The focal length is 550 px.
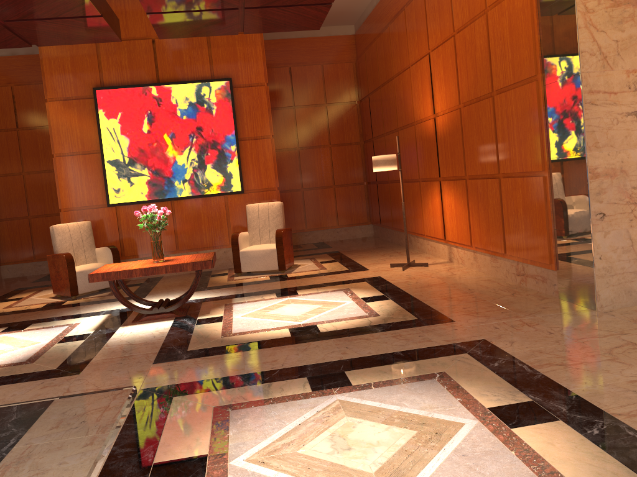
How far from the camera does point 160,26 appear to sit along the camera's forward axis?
6770 millimetres

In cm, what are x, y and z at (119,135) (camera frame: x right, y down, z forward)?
(-290, -118, 805)

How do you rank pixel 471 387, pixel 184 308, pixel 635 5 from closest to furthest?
pixel 471 387 < pixel 635 5 < pixel 184 308

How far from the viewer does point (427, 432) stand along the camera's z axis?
8.23ft

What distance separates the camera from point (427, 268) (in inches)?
266

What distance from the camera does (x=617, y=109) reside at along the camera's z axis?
4.12m

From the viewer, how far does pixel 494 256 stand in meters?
5.81

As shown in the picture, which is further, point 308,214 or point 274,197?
point 308,214

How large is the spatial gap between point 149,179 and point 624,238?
627cm

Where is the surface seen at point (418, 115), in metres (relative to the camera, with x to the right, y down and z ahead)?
(1.37, -1.38, 7.54)

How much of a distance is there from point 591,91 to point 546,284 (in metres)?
1.71

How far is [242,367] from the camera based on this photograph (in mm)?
3691

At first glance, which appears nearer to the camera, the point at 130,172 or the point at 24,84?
the point at 130,172

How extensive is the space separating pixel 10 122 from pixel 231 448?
9.40 metres

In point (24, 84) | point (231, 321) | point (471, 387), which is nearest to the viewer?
point (471, 387)

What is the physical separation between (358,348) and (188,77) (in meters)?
5.73

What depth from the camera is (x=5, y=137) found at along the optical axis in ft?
32.5

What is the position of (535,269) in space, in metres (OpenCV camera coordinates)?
(1.97, 0.49, 5.02)

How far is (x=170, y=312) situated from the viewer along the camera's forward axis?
215 inches

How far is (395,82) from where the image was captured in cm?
840

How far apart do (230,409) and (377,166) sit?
14.0 ft

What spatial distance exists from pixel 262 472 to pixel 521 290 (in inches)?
138

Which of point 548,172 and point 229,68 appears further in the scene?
point 229,68
